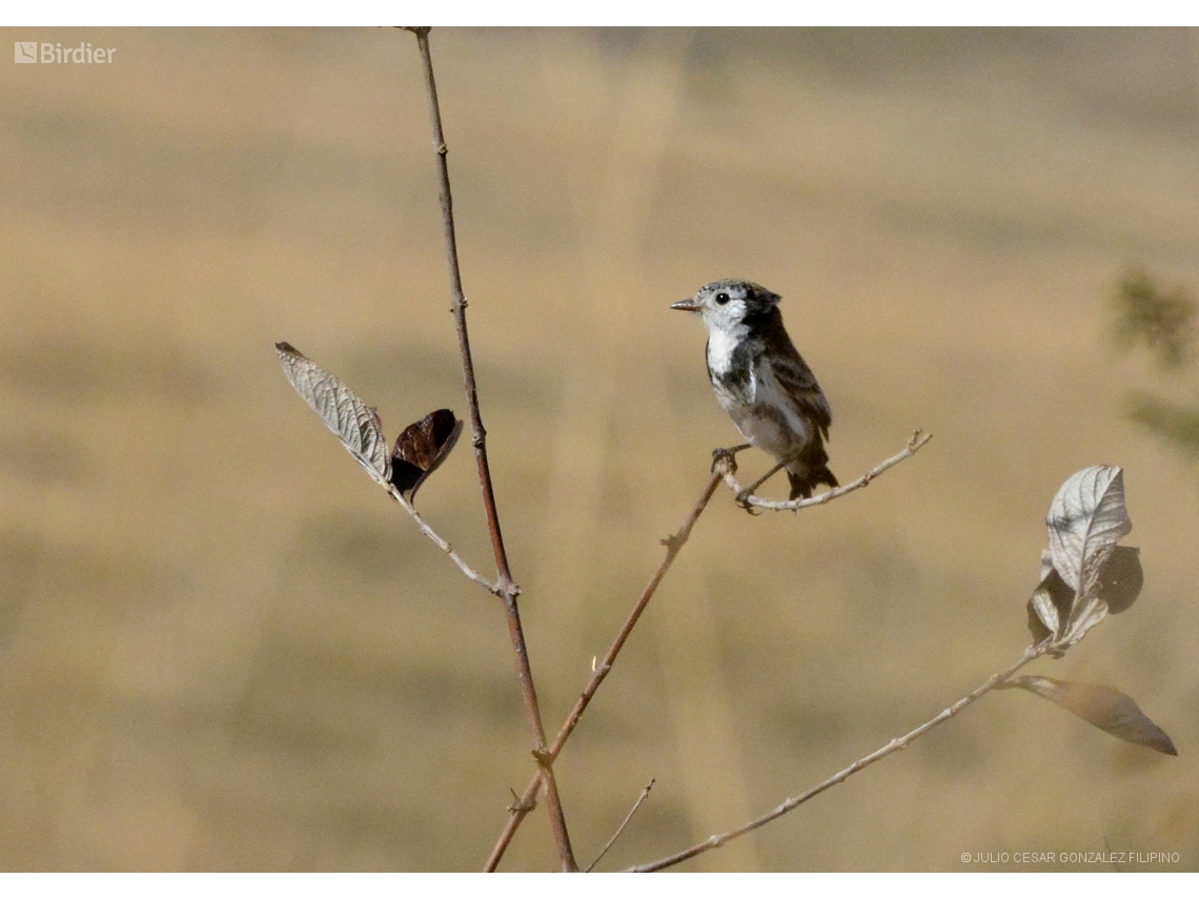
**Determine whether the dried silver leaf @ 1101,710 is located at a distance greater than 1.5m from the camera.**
No.

